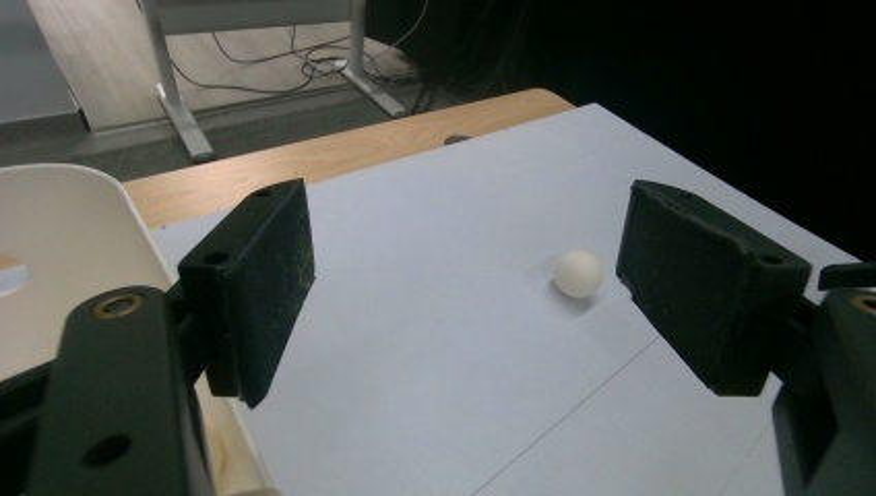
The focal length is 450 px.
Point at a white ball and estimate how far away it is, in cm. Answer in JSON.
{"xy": [575, 271], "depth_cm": 36.2}
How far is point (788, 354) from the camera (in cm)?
7.4
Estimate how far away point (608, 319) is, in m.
0.373
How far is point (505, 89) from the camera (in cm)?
167.8
